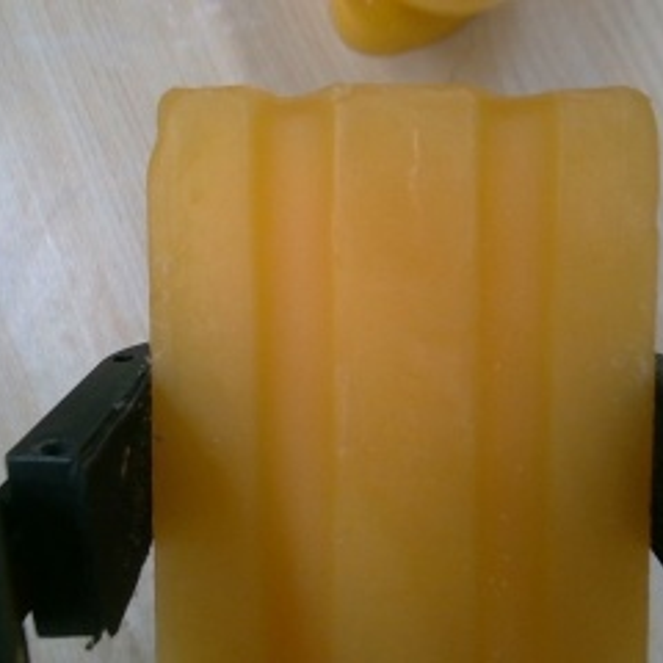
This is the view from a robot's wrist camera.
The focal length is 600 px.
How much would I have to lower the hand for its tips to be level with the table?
47 millimetres

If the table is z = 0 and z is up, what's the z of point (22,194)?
0 millimetres

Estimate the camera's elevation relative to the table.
159 millimetres

